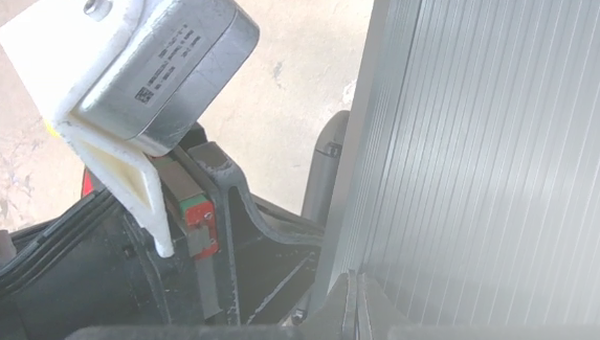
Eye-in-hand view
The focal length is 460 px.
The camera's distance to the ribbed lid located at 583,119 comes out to 11.3 centimeters.
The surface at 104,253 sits 14.7 centimeters from the camera.
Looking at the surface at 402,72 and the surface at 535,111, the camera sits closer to the surface at 535,111.
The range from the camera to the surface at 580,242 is 11.5 centimeters.
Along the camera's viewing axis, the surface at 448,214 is 13.5 centimeters out.
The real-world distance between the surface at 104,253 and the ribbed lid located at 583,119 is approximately 14.5 centimeters.
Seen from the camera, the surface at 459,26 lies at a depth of 13.2 centimeters.
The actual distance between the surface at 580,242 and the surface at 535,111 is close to 3.8 centimeters.
